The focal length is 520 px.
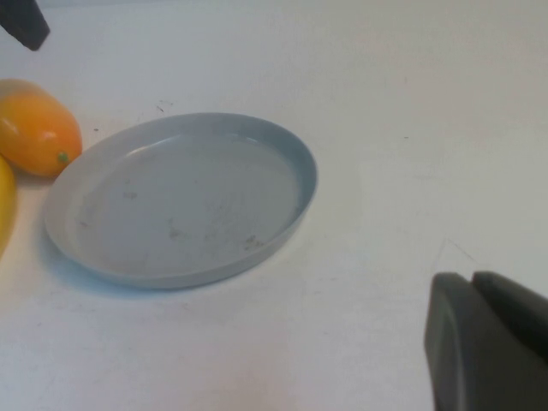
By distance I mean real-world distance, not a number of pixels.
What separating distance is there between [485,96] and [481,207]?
0.156 m

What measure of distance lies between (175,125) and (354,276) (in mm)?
221

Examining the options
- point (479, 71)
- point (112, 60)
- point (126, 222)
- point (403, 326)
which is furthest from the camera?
point (112, 60)

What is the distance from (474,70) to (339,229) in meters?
0.259

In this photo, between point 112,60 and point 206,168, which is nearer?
point 206,168

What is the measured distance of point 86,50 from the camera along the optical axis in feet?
2.055

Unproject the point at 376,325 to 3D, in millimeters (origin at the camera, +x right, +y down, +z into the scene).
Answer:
(59, 62, 294)

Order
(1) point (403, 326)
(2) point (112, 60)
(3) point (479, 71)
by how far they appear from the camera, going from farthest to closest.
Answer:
(2) point (112, 60), (3) point (479, 71), (1) point (403, 326)

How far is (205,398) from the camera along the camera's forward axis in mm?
270

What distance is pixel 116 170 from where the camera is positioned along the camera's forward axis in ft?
1.396

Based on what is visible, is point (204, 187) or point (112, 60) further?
point (112, 60)

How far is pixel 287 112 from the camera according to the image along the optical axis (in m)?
0.479

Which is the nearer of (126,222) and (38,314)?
(38,314)

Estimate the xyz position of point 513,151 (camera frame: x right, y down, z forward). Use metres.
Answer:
(0.186, -0.051, 0.404)

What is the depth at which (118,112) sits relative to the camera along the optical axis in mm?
506

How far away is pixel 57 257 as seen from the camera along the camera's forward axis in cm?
36.0

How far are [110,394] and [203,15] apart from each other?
0.540 meters

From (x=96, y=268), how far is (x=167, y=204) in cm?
8.0

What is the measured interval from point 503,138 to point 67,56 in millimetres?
490

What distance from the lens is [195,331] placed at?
11.86 inches

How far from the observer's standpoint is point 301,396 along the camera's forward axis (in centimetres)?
26.5

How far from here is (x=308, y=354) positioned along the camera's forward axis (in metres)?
0.284

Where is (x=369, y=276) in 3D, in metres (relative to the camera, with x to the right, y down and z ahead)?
(0.060, 0.037, 0.322)
